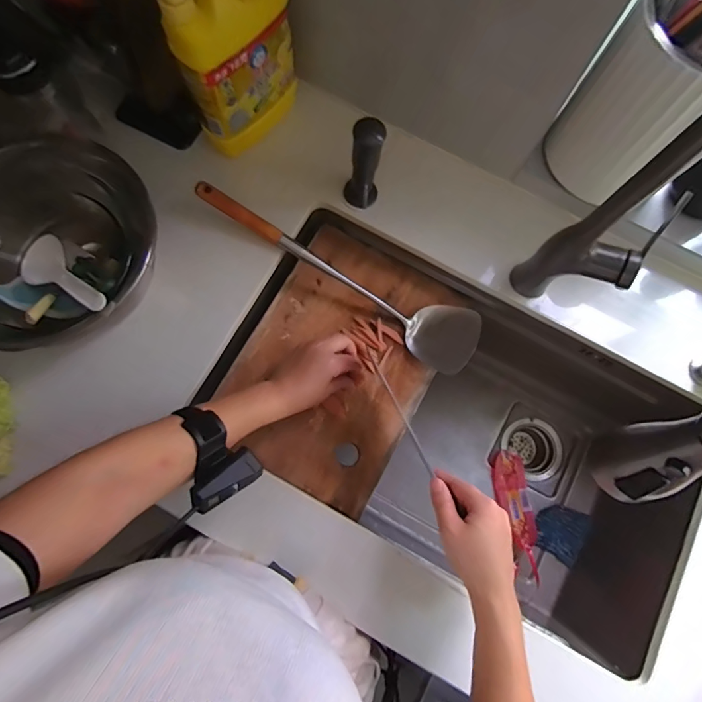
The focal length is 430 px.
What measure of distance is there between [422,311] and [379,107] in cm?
30.2

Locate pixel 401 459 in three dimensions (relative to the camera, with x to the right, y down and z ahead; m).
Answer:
(0.083, 0.179, 0.714)

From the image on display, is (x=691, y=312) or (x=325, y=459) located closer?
(x=325, y=459)

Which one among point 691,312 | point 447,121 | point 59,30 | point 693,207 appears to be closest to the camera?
point 59,30

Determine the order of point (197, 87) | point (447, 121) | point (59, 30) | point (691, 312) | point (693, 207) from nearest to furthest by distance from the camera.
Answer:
point (59, 30) → point (197, 87) → point (693, 207) → point (447, 121) → point (691, 312)

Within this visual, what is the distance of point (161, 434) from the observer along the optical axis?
399 mm

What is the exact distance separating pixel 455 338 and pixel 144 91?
20.43 inches

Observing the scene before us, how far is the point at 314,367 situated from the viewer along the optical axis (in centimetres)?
51.1

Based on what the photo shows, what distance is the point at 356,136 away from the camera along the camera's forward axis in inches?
19.50

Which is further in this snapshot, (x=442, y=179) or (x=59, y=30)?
(x=442, y=179)

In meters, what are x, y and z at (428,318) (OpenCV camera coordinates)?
(0.106, -0.044, 0.592)

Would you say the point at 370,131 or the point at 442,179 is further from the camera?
the point at 442,179

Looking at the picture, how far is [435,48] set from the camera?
586 millimetres

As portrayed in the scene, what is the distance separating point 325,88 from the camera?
1.954 ft

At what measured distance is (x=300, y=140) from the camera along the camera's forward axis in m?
0.624

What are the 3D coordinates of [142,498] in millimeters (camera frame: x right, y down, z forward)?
(-183, 130, 381)

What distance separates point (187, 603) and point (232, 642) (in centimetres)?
3.3

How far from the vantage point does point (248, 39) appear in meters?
0.474

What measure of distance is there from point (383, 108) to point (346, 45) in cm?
9.5

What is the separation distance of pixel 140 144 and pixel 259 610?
660mm

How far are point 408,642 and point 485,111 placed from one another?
2.294 feet

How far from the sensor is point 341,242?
2.101 feet

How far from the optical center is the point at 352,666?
1.440 ft
